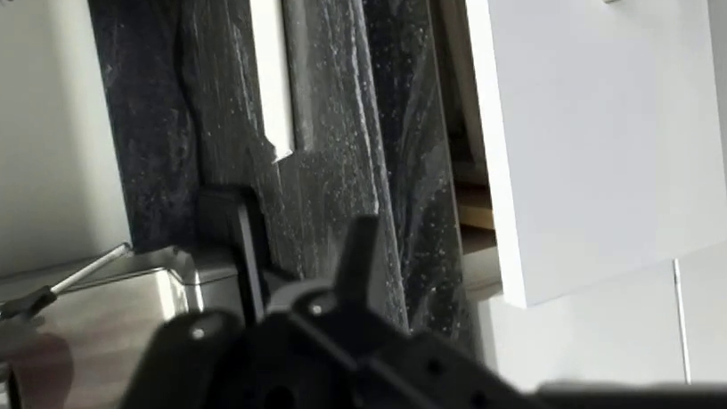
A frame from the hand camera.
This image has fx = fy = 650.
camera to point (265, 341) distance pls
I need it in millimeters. 117 mm
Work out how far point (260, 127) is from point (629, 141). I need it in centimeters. 33.0 cm
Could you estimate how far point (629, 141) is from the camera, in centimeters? 35.3 cm
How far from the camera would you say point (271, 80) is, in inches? 18.8 in
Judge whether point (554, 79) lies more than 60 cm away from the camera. No
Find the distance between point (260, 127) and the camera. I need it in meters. 0.579 m
